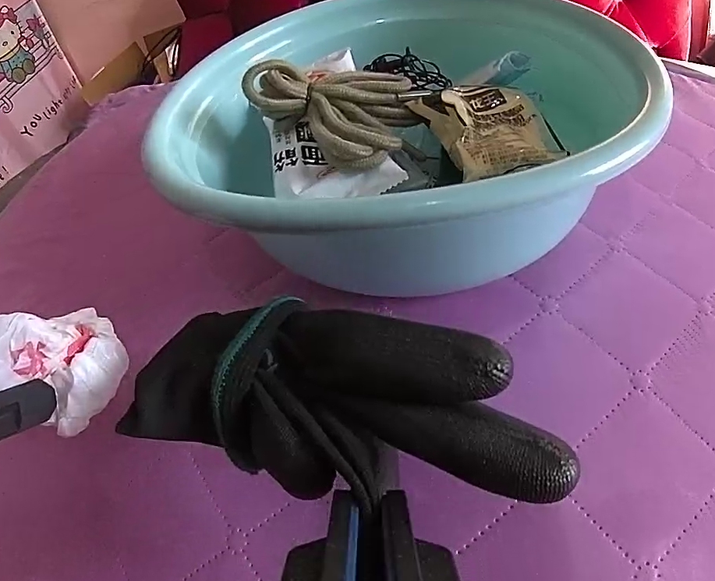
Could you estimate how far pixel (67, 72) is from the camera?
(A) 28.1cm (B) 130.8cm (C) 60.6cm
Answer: B
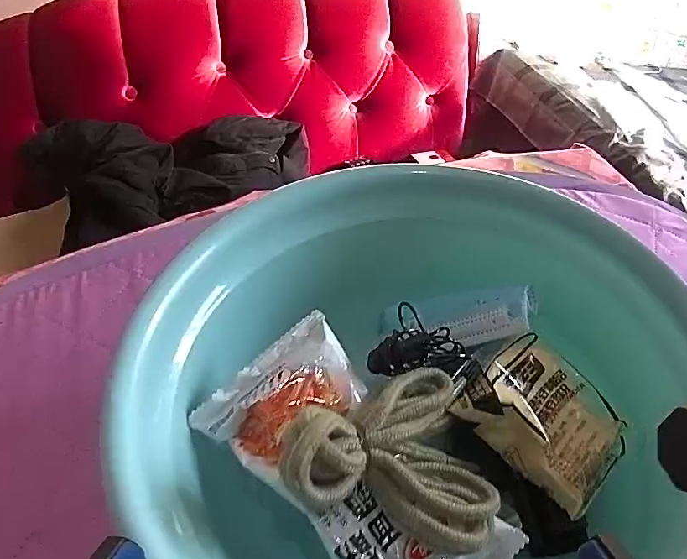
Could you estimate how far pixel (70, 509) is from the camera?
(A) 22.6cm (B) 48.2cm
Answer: A
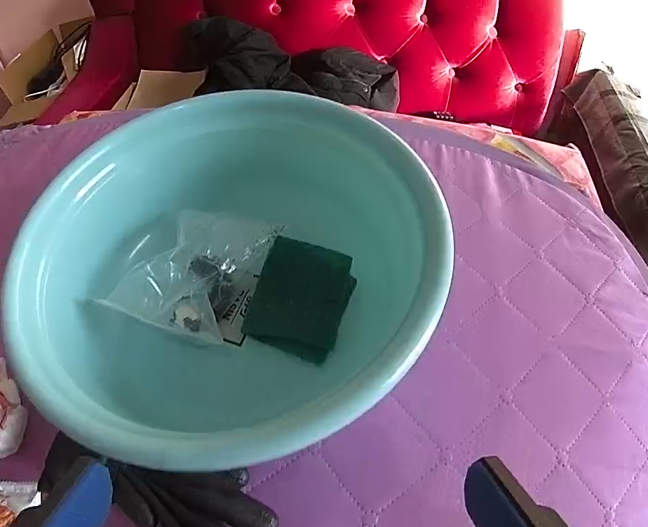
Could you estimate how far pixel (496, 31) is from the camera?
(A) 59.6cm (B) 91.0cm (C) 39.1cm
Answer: B
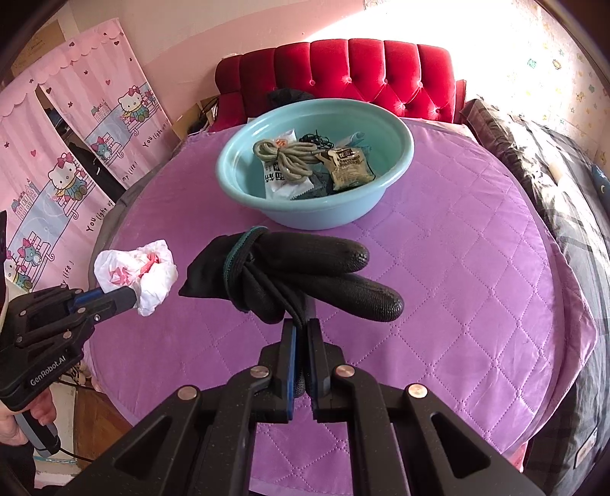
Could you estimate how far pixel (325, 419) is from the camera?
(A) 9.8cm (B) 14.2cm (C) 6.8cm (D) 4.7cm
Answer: C
